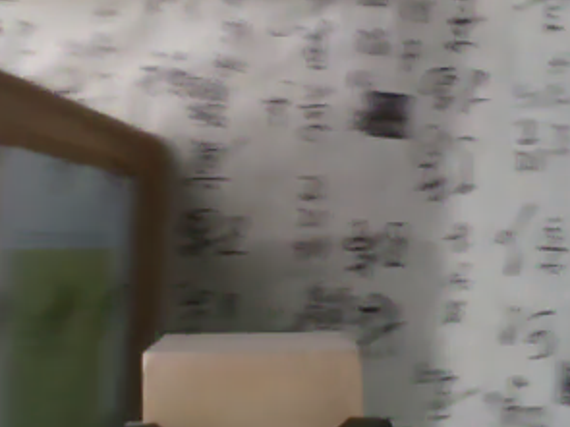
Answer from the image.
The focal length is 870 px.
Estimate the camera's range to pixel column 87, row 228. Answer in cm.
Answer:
46.8
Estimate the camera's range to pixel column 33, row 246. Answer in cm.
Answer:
39.6
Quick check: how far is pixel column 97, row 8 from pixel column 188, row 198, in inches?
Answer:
5.4
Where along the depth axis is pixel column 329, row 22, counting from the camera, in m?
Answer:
0.577
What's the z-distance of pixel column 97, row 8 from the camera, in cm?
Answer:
56.8
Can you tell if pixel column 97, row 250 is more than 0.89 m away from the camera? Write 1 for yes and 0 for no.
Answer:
0
